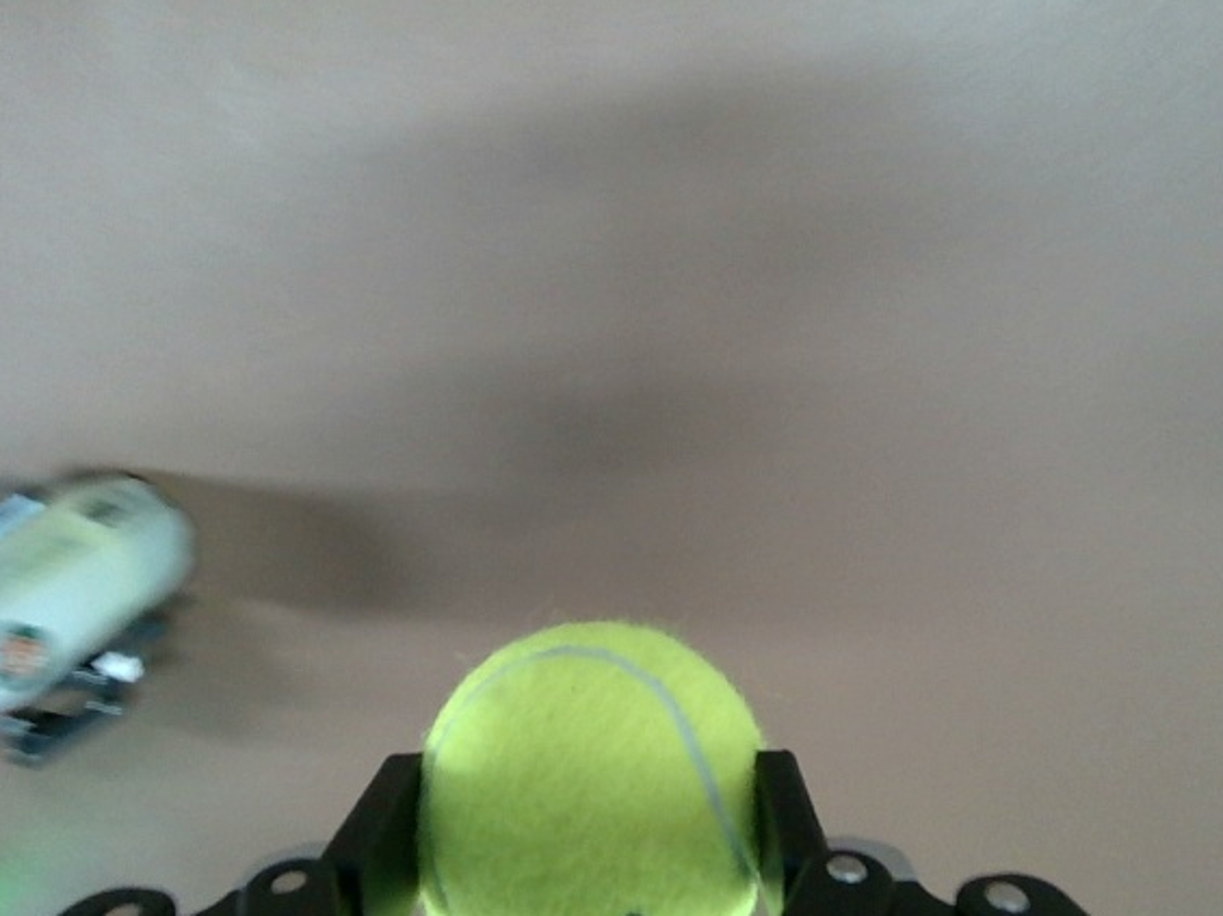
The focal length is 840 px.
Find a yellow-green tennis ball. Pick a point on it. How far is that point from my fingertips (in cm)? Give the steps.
Where the fingertips would meet: at (590, 784), depth: about 16.4 cm
Yellow-green tennis ball: at (589, 800), depth: about 12.6 cm
Forward = object depth - fingertip depth = 12.6 - 16.4 = -3.8 cm
Right of the fingertips: about 0.2 cm
Down from the fingertips: about -1.1 cm
Straight-line distance = sqrt(forward^2 + right^2 + down^2) = sqrt((-3.8)^2 + 0.2^2 + (-1.1)^2) = 4.0 cm
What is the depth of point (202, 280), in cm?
40.3
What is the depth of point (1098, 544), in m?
0.352
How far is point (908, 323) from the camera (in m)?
0.331
